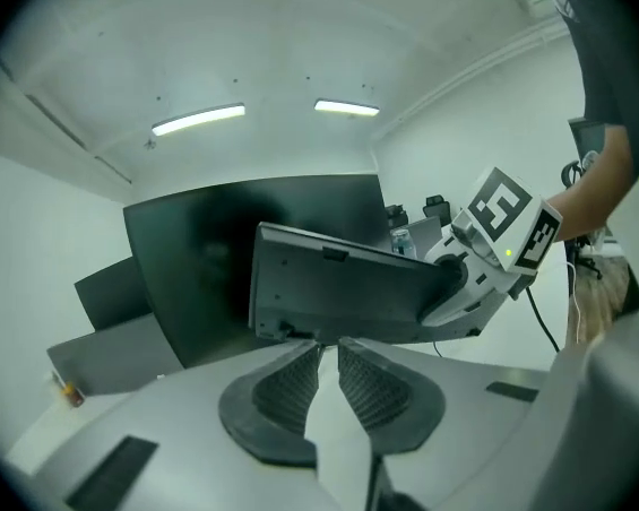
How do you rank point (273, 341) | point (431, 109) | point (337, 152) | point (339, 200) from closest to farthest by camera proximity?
point (273, 341), point (339, 200), point (431, 109), point (337, 152)

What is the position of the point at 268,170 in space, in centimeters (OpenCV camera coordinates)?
(-101.8, -169.6, 313.4)

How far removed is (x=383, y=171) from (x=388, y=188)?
0.435 meters

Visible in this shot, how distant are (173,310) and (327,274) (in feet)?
0.874

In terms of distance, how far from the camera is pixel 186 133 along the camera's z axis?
216.6 centimetres

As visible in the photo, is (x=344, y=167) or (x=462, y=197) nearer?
(x=462, y=197)

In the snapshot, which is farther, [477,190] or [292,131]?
[292,131]

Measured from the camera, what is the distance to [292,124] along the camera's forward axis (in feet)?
9.411

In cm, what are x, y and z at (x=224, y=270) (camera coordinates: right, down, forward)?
(-16.1, 2.6, 27.0)

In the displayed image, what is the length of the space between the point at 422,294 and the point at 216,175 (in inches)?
144.10

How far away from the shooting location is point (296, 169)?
10.883ft

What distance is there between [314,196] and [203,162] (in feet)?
11.619

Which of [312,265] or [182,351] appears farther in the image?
[182,351]

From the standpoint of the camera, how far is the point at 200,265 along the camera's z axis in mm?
248

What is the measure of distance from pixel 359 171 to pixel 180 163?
3833 millimetres

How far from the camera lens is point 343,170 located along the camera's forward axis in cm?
369.1

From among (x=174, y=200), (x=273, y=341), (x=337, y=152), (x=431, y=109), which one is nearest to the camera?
(x=174, y=200)

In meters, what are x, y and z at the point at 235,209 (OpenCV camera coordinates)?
(-0.146, -0.080, 0.278)

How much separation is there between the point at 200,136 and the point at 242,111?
1384 millimetres

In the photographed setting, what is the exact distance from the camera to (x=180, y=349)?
0.734 feet

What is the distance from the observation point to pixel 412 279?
0.518 ft

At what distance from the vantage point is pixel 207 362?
24.8cm

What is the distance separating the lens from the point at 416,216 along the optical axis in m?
3.409
